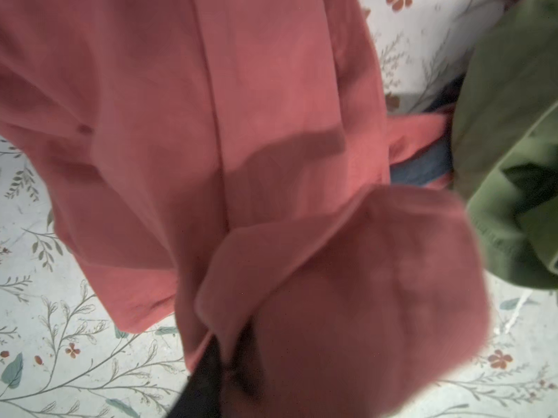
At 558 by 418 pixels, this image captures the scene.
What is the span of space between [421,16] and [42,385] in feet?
1.261

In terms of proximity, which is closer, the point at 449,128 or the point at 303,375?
the point at 303,375

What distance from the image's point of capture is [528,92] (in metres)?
0.106

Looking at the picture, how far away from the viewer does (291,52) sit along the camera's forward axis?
116 millimetres

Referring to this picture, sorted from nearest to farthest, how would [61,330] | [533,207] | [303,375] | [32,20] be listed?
[303,375]
[32,20]
[533,207]
[61,330]

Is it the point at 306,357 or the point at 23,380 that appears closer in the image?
the point at 306,357

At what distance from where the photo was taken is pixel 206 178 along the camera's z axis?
116 mm

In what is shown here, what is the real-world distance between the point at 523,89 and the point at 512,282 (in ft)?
0.326

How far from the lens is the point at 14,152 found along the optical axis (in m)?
0.163

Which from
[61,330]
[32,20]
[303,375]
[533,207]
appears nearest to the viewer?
[303,375]

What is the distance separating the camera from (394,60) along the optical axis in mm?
158

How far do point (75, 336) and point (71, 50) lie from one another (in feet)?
0.639

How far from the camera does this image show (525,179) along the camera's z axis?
150 mm

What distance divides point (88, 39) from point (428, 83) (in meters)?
0.204

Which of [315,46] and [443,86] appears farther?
[443,86]

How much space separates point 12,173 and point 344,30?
0.835ft

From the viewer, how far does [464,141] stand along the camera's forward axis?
0.414ft

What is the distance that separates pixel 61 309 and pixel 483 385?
1.056ft

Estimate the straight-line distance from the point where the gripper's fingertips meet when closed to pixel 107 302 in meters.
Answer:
0.116

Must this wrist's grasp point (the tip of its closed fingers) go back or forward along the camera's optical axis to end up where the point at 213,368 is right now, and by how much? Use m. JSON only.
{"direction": "back", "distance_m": 0.027}

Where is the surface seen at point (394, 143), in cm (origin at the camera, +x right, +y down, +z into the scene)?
(6.6, -3.5, 14.2)

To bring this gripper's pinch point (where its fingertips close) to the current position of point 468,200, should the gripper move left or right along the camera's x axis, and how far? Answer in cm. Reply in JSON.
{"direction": "right", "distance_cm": 10.4}

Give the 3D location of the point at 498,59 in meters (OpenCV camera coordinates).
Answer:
(0.104, -0.067, 0.122)

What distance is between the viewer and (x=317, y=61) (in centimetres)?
12.3

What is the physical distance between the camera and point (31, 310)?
6.88 inches

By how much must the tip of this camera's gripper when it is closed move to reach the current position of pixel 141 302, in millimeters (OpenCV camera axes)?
(-82, 7, 54)

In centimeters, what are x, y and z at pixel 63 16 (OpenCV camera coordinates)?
(-11.8, -9.9, 11.8)
